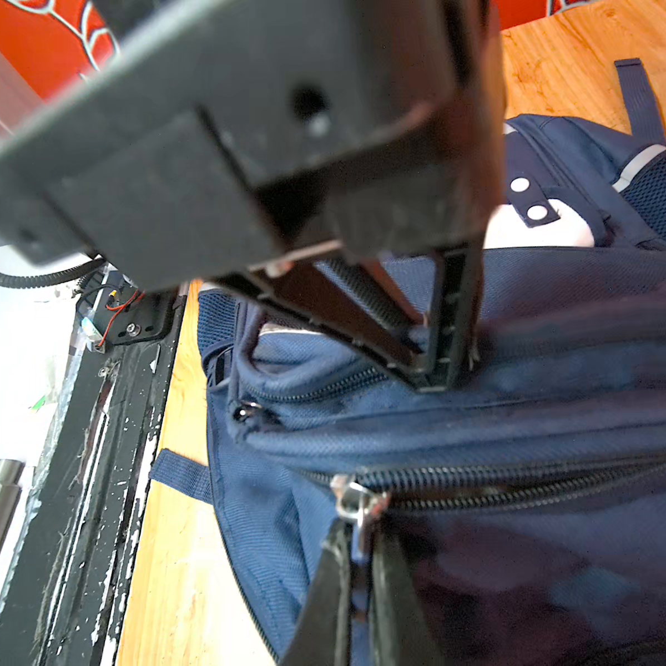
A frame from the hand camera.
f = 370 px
How far must the end effector travel sideways and vertically to aim directly at the silver zip slider at (360, 505)?
Answer:
right: 0.001 meters; up: 0.015 meters
